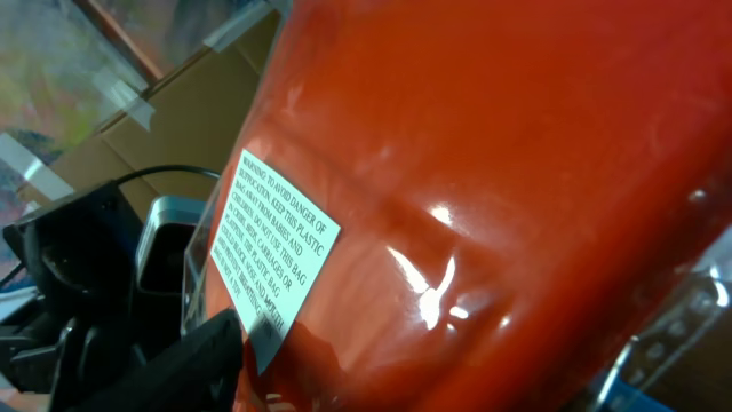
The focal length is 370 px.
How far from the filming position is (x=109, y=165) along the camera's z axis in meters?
0.931

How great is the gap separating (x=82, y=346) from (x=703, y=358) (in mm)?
420

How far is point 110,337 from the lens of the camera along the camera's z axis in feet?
0.547

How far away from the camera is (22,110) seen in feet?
2.920

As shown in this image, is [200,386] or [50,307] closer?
[200,386]

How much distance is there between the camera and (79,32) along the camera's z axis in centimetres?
91.9

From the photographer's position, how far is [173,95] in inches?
38.51

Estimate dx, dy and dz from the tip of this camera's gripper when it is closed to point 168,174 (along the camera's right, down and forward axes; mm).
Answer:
(-503, -113, 863)

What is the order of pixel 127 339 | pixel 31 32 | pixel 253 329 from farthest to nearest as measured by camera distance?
pixel 31 32, pixel 127 339, pixel 253 329

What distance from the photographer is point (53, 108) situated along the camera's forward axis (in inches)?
35.74

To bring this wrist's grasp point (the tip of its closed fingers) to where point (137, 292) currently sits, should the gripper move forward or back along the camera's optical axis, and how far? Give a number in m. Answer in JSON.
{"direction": "forward", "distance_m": 0.075}

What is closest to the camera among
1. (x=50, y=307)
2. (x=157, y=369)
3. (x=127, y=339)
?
(x=157, y=369)

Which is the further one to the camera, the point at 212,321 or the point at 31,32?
the point at 31,32

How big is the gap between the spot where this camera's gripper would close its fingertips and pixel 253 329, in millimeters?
29

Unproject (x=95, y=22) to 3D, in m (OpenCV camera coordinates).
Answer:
(-0.675, -0.460, 0.927)

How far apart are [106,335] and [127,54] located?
102.9 cm

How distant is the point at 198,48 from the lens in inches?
39.26

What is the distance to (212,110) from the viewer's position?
1.003m

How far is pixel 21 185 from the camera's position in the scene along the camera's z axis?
89.2cm

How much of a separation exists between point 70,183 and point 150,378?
1101 mm

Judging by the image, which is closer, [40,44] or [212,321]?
[212,321]

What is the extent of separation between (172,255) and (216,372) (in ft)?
0.338

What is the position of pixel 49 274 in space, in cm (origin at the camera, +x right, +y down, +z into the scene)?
(-17.5, 3.9, 20.5)

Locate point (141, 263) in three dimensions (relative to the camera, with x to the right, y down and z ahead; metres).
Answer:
(-0.098, 0.026, 0.164)

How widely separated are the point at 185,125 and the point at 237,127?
13.1cm

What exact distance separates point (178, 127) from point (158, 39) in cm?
23.7

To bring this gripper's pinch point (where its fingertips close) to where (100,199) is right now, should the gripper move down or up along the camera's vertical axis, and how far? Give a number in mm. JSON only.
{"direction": "up", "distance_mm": 38}
